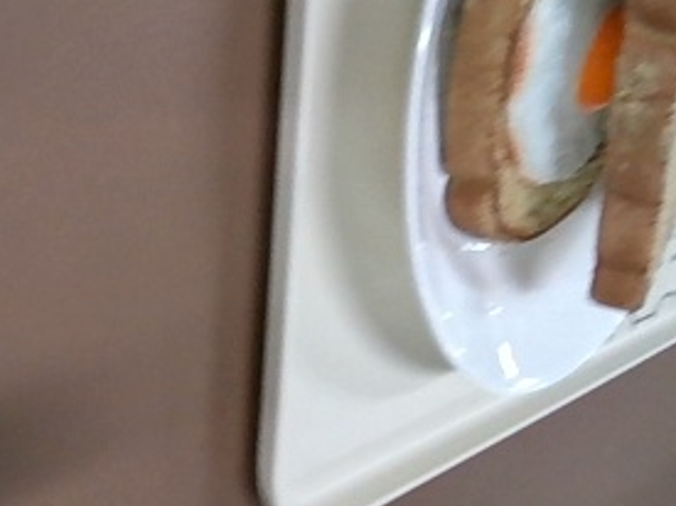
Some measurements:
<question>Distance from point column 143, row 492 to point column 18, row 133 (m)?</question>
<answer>0.114 metres</answer>
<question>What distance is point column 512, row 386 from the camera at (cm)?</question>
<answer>35.5 centimetres</answer>
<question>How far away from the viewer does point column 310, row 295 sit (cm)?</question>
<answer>29.9 centimetres</answer>
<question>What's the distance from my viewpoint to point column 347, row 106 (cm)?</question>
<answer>29.3 centimetres</answer>
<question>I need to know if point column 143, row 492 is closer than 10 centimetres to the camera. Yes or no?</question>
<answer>no</answer>
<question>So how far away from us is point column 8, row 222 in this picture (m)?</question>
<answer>0.212 metres</answer>
